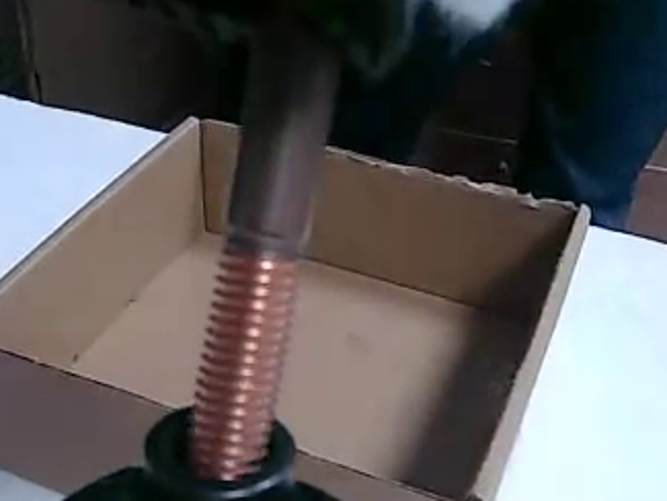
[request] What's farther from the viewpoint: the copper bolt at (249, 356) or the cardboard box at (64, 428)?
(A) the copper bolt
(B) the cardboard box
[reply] (B)
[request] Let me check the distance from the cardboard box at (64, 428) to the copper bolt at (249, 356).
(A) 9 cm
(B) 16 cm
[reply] (B)
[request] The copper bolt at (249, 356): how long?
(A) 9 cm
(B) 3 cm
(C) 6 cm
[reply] (C)
